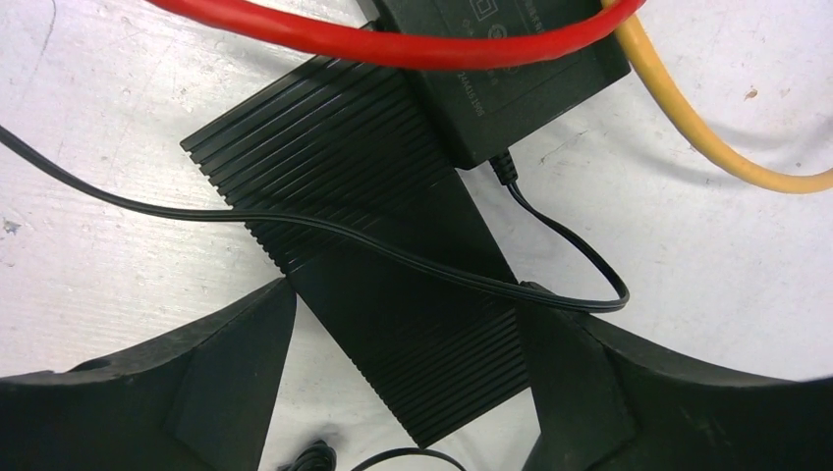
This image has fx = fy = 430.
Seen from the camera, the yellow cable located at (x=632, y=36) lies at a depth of 0.11 m.
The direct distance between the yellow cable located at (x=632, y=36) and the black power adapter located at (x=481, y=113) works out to 0.04 m.
